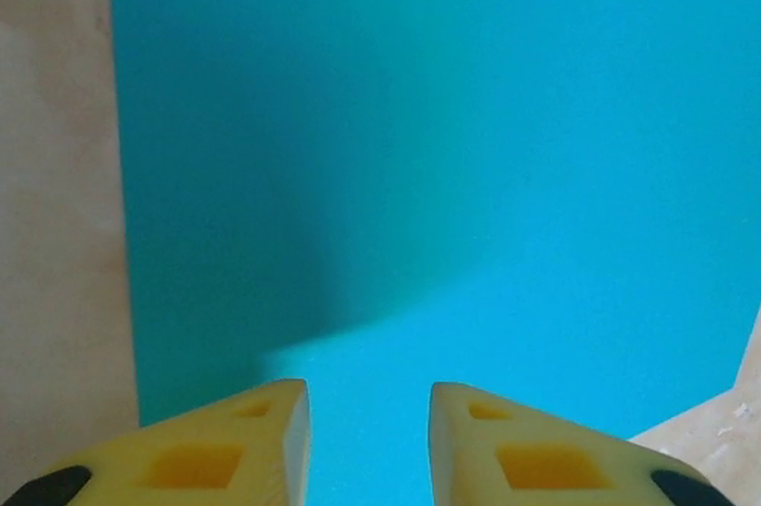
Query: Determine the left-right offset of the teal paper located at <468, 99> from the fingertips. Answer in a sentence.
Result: The left/right displacement of the teal paper located at <468, 99> relative to the tool tip is 1.7 cm right.
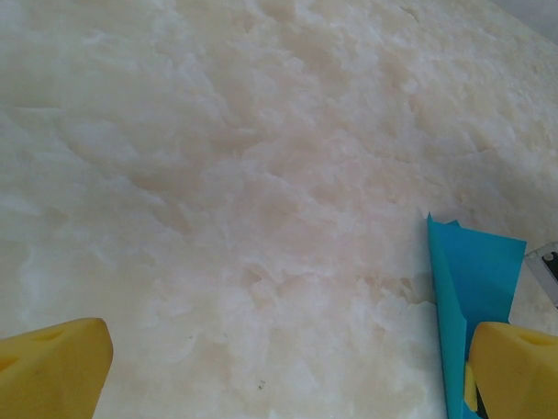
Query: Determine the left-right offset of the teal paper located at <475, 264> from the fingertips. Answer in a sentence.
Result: The left/right displacement of the teal paper located at <475, 264> relative to the tool tip is 16.0 cm right.
